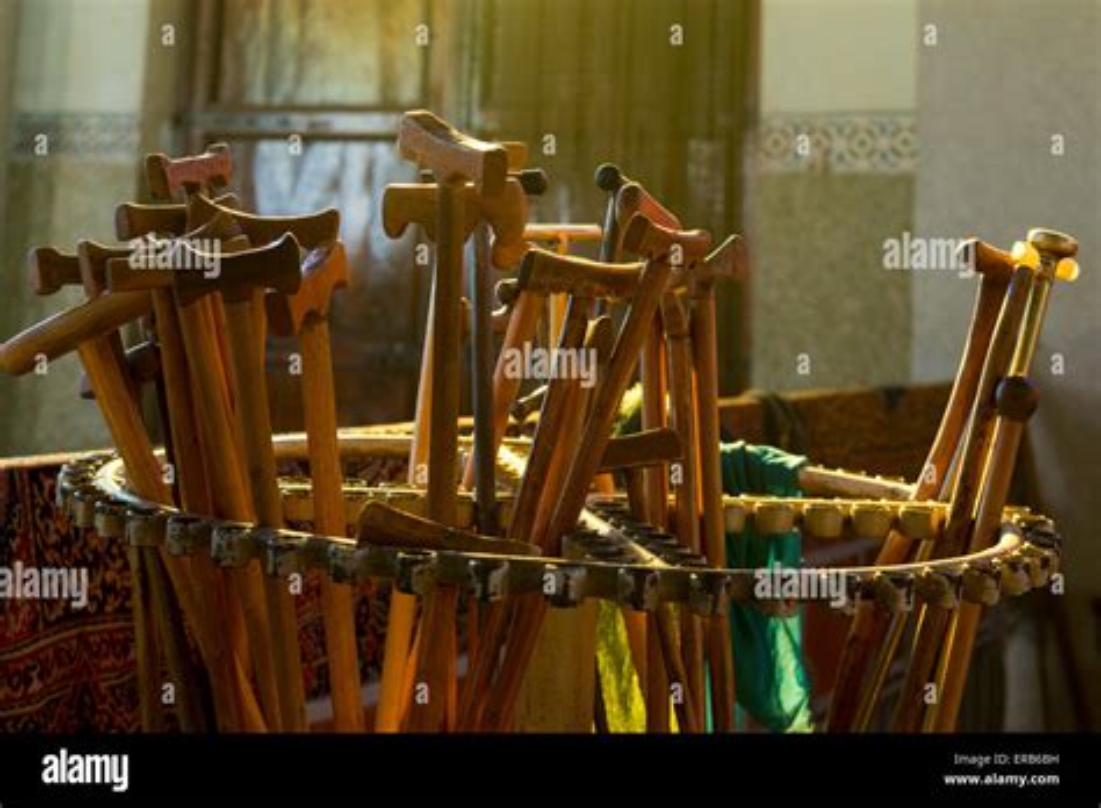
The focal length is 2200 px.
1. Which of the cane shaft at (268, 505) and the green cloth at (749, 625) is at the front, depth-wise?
The cane shaft
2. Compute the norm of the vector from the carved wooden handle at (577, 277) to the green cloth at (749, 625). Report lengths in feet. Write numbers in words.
Three feet
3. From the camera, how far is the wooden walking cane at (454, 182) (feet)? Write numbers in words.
Eight feet
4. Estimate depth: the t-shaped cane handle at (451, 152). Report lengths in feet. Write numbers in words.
Eight feet
